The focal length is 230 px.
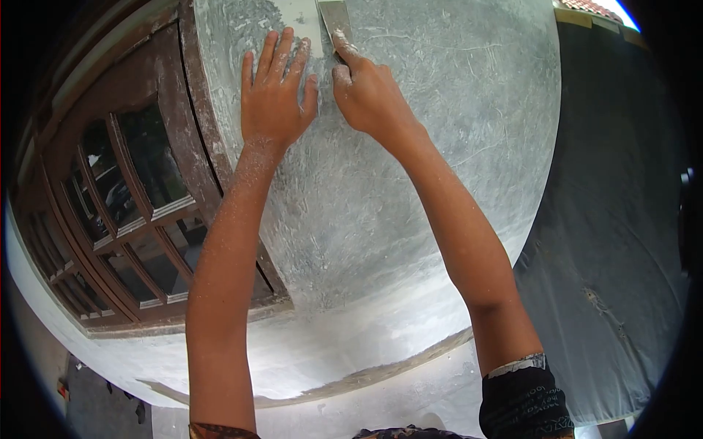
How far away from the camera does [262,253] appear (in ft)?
1.425

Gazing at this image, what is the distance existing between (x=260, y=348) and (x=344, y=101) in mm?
690

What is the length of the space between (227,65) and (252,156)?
0.456ft

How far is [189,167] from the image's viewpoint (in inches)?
11.60

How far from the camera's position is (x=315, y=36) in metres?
0.222

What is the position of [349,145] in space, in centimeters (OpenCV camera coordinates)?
(-0.2, -12.3, 33.4)

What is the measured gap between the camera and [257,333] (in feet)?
1.707

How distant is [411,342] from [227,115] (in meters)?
1.054

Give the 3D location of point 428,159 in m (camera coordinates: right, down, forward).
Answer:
(0.074, -0.063, 0.202)

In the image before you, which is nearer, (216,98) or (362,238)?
(216,98)

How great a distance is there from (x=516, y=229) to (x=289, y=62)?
0.828 metres

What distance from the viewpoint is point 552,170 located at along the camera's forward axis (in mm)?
549

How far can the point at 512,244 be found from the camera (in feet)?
2.278

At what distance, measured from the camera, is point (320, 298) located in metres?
0.516

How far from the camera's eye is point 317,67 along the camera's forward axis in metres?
0.250

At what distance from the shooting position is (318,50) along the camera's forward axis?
0.237 metres

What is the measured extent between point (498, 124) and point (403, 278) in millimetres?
450

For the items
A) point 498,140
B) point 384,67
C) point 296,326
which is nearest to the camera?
point 384,67

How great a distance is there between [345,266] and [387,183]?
0.199m

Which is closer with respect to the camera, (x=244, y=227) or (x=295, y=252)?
(x=244, y=227)

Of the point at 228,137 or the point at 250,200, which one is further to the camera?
the point at 228,137

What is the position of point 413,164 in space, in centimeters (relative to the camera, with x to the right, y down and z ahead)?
(6.0, -5.8, 20.4)

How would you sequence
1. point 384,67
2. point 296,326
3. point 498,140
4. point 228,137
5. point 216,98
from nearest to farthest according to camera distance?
point 384,67 < point 216,98 < point 228,137 < point 498,140 < point 296,326
